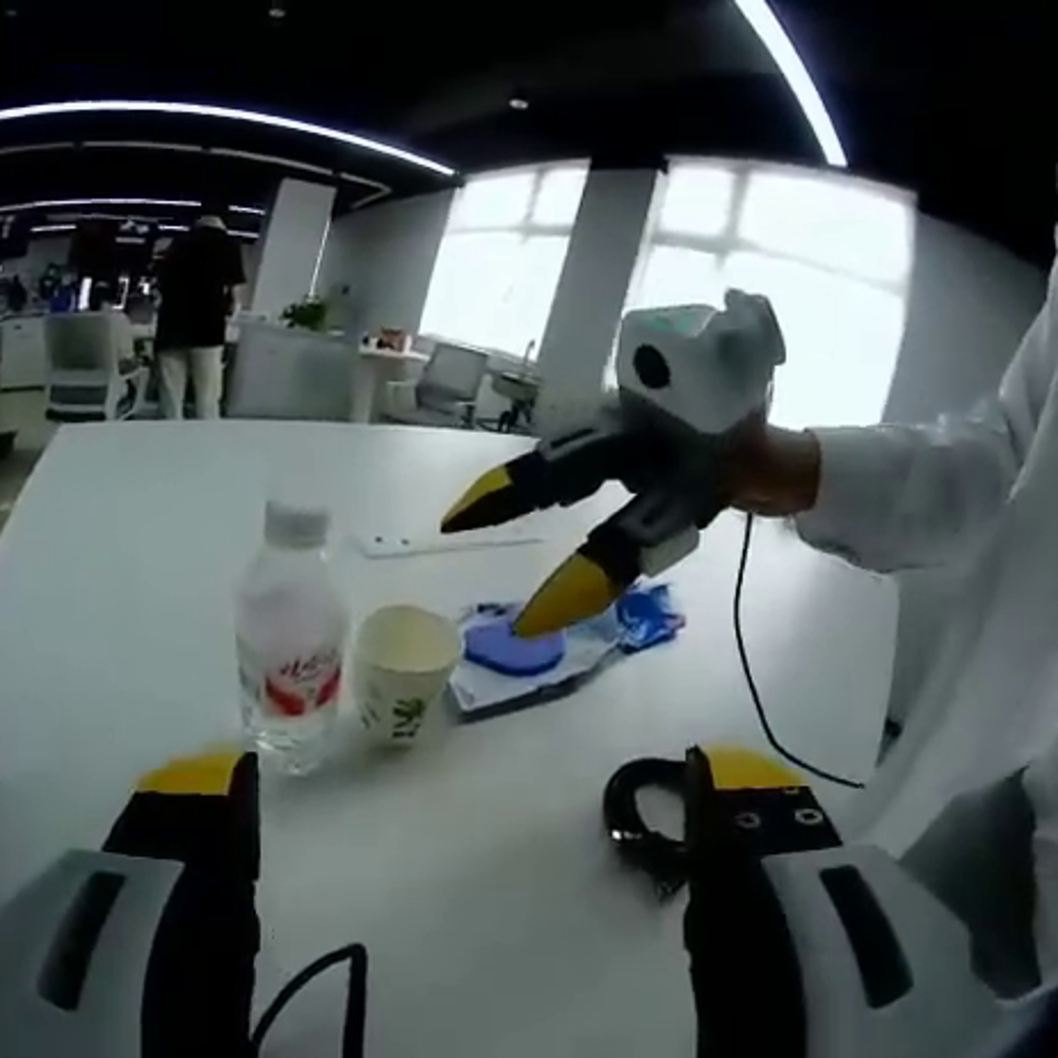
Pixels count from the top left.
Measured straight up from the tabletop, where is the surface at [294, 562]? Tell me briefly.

The surface at [294, 562] is 15.1 cm above the tabletop.

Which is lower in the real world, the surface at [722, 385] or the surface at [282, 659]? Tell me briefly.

Of the surface at [722, 385] and the surface at [282, 659], the surface at [282, 659] is lower.

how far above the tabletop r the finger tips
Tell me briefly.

To bring its tips level with the tabletop, the hand must descend 16.8 cm.

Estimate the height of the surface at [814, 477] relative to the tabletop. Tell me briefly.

Relative to the tabletop, the height of the surface at [814, 477] is 25.3 cm.

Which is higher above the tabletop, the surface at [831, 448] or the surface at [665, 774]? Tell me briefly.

The one that's higher is the surface at [831, 448].

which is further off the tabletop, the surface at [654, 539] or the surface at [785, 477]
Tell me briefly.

Of the surface at [654, 539] and the surface at [785, 477], the surface at [785, 477] is higher.

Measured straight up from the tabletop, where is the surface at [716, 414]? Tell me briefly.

The surface at [716, 414] is 26.3 cm above the tabletop.

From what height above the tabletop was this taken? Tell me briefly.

The lens's height over the tabletop is 26.4 cm.

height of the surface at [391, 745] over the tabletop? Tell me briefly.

The surface at [391, 745] is 0.0 cm above the tabletop.

